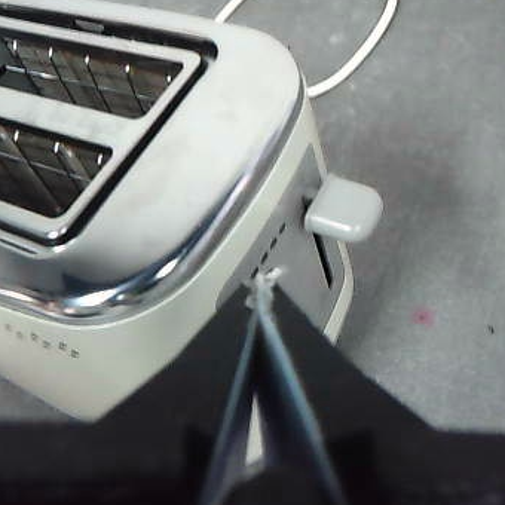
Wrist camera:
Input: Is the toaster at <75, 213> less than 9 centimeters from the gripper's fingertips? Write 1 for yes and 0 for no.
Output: 0
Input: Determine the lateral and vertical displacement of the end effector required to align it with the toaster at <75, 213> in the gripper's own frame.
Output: left 6.9 centimeters, down 2.9 centimeters
